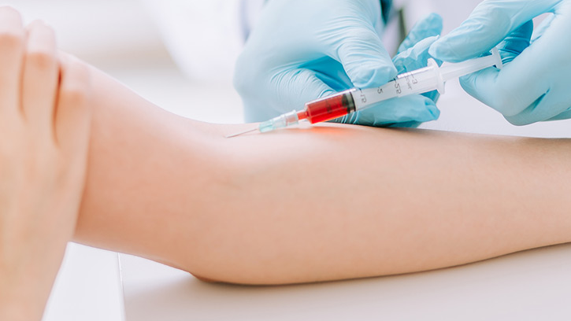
**The syringe barrel at x=401, y=86 — how wide is it in reality?**
Width-wise, the syringe barrel at x=401, y=86 comes in at 0.009 metres.

**From this photo, how wide is the red blood sample?**
A gripper closing on the red blood sample needs an opening of about 0.010 metres.

**Estimate the actual length of the red blood sample.**
In the real world, the longest dimension of the red blood sample is about 0.026 metres.

**Give the depth of the red blood sample relative to the camera.**
Looking through the camera, the red blood sample is about 0.446 metres away.

